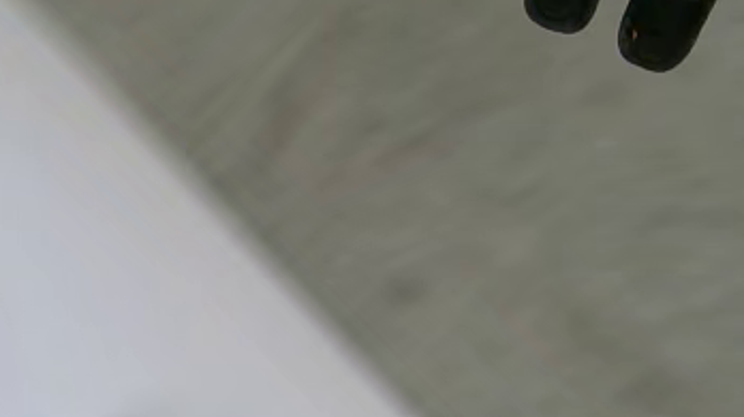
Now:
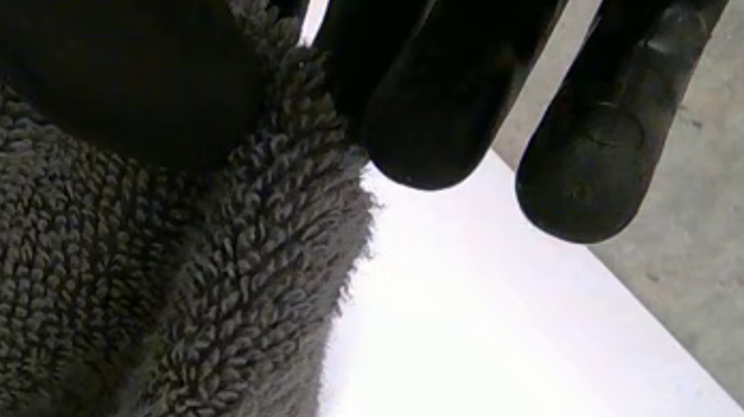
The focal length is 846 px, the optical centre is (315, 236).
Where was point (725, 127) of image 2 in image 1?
out of view
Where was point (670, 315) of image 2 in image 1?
out of view
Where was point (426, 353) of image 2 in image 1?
out of view
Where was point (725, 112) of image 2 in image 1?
out of view
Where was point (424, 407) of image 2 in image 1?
out of view
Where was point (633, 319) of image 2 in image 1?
out of view
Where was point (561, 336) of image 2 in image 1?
out of view
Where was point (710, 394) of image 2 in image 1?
out of view
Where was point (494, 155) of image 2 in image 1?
out of view
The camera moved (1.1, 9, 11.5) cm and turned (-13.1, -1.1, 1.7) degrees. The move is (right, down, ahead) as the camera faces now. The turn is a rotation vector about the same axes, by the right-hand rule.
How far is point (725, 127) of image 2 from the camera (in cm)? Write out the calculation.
In image 1: out of view, so can't triangulate
Depth ≈ 54.6 cm
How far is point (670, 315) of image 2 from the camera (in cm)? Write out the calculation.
In image 1: out of view, so can't triangulate
Depth ≈ 60.0 cm
